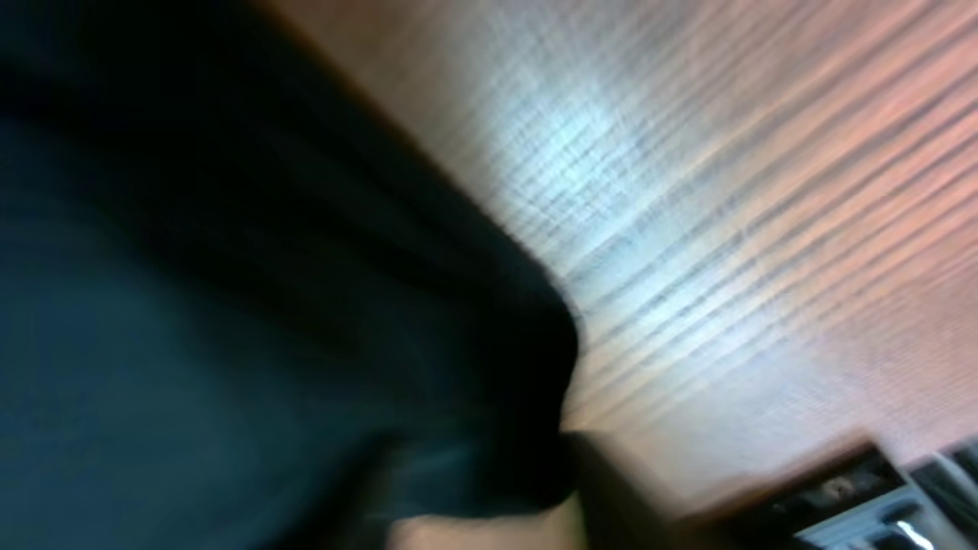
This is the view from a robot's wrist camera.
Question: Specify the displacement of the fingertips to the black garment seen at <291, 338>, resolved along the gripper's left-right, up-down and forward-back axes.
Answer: 4 centimeters to the left, 2 centimeters up, 1 centimeter forward.

